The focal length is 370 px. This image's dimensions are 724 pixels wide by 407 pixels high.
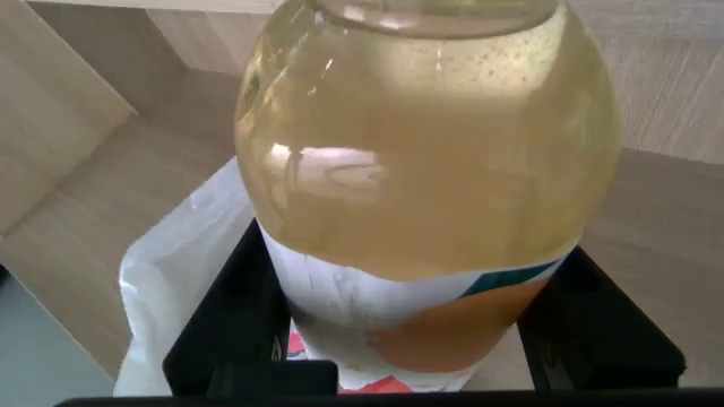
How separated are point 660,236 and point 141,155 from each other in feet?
2.393

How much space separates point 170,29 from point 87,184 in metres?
0.306

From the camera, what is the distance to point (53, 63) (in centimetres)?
59.6

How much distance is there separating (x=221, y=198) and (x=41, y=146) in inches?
17.48

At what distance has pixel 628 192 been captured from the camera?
1.246 ft

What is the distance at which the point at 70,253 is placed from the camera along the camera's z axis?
50.9 centimetres

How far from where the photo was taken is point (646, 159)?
349 millimetres

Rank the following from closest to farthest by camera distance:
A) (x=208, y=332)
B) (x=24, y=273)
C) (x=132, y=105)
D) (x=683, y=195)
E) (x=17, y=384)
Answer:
(x=208, y=332) → (x=683, y=195) → (x=24, y=273) → (x=132, y=105) → (x=17, y=384)

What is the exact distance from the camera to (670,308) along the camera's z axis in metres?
0.319

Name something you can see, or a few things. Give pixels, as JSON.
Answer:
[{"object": "bottle", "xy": [424, 192]}]

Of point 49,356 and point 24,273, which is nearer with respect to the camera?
point 24,273

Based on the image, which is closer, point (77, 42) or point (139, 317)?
point (139, 317)

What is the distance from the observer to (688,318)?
31.2cm

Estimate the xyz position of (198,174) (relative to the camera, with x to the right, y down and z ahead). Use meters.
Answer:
(-0.248, -0.038, 0.561)

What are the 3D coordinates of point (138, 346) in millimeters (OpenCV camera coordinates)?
(-219, 145, 358)

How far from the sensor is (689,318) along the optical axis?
31.1cm

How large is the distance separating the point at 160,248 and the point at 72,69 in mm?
452

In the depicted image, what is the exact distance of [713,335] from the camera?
0.301 m
